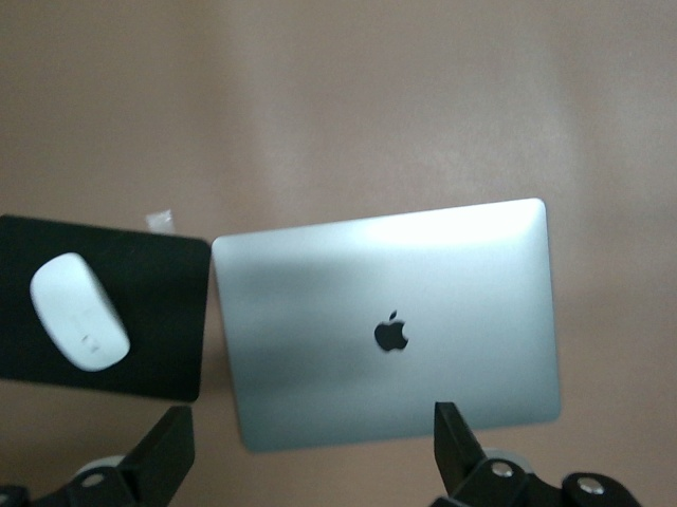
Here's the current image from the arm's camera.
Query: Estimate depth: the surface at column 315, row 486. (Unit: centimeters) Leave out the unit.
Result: 40.3
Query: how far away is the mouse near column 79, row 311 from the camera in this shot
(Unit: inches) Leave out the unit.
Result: 14.5
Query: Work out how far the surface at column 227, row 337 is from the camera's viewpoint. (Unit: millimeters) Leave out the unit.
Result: 386
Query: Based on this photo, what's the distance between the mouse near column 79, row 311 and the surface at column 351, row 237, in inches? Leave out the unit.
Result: 10.1
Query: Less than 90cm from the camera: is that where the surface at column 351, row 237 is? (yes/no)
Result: Yes.
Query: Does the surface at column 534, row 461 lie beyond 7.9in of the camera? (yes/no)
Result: Yes.
